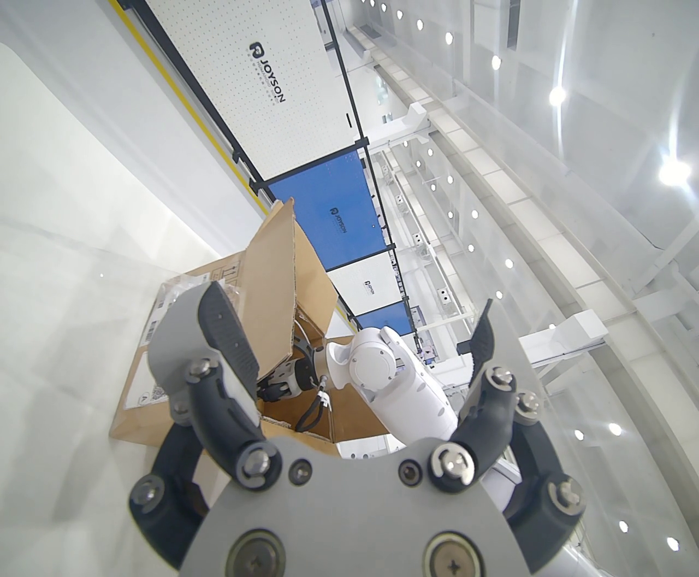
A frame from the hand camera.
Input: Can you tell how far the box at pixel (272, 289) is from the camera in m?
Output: 0.27
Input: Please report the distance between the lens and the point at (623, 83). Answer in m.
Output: 3.49
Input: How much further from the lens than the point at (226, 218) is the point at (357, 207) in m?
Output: 0.91
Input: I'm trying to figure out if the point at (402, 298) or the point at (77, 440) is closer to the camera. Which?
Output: point at (77, 440)
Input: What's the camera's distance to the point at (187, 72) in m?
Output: 1.71
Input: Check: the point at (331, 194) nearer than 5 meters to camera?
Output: Yes.
